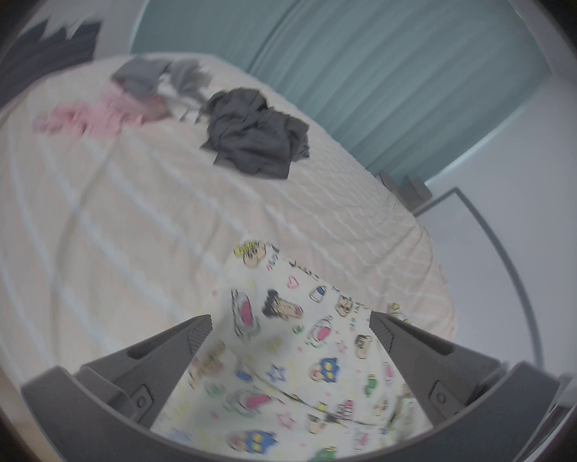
Checking: how far is the surface at (189, 346) from the surface at (317, 349)? Use a full sentence.
As the crow flies, the surface at (189, 346) to the surface at (317, 349) is 22.3 centimetres.

Quick one: depth of the surface at (322, 327)? Use a full sentence.
The scene depth at the surface at (322, 327) is 25.3 centimetres.

Could you estimate how far the surface at (189, 346) is from the camera? Use a full sentence.
The surface at (189, 346) has a depth from the camera of 6.9 centimetres.

Quick one: depth of the surface at (317, 349)? Use a full sentence.
The distance from the camera to the surface at (317, 349) comes out to 22.6 centimetres.

which one is more distant the surface at (255, 310) or the surface at (226, 133)
Use a full sentence.
In this photo, of the surface at (255, 310) and the surface at (226, 133), the more distant one is the surface at (226, 133).

How far from the camera would you say the surface at (354, 274) is? Use a full sentence.
The surface at (354, 274) appears at a camera distance of 36.9 centimetres.

depth of the surface at (308, 171)
Use a full sentence.
Seen from the camera, the surface at (308, 171) lies at a depth of 52.1 centimetres.

